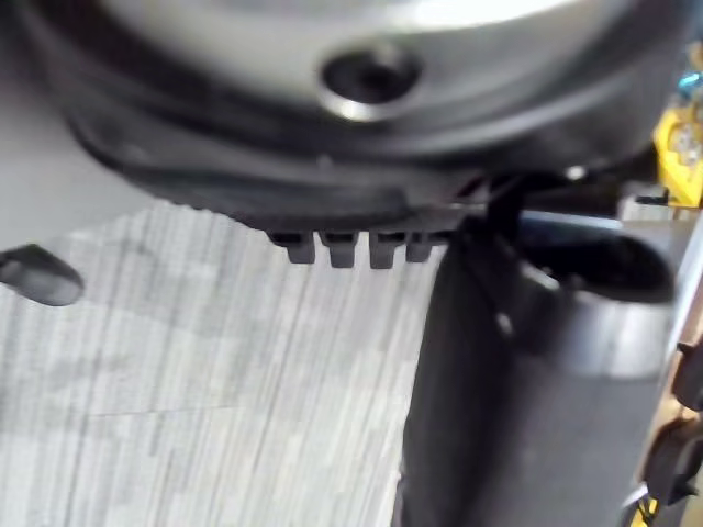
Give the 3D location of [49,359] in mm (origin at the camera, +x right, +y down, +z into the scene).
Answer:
(-542, 134, 556)

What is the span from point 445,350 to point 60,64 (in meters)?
0.07

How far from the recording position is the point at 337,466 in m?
1.04

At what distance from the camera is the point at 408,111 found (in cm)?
4.1

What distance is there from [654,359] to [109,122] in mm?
78

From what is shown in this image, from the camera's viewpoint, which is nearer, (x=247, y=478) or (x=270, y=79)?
(x=270, y=79)

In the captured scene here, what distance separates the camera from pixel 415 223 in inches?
2.96

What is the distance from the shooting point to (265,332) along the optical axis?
0.75 meters

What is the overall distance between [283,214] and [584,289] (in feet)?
0.17

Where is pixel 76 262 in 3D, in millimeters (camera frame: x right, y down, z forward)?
(-472, -30, 531)

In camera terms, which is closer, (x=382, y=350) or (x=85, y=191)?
(x=85, y=191)

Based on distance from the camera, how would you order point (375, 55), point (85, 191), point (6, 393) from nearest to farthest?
point (375, 55), point (85, 191), point (6, 393)

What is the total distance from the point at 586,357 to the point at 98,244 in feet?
2.25

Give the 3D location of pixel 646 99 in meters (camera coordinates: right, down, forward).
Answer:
(0.035, -0.023, 0.040)

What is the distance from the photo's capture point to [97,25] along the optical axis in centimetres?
3.7

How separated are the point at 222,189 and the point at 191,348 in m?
0.72

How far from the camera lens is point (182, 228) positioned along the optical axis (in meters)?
0.59

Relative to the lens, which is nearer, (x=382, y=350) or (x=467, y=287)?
(x=467, y=287)

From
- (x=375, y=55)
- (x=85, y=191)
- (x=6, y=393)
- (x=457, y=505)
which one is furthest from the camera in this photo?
(x=6, y=393)

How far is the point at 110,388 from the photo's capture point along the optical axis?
2.033ft

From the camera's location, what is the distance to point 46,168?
8.0 centimetres

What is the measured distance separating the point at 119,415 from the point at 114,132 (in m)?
0.80

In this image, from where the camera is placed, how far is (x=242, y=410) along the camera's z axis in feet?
2.59
